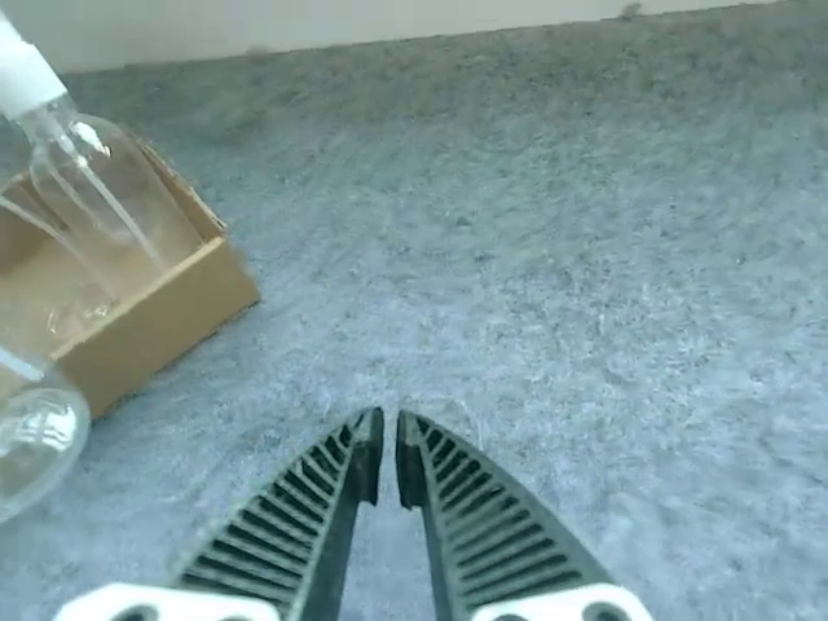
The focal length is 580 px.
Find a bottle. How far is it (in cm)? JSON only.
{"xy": [91, 171], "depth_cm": 23.4}
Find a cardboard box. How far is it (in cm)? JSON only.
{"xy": [168, 317], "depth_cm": 26.1}
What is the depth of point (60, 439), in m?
0.242
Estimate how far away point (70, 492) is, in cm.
24.5
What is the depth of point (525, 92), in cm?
35.1
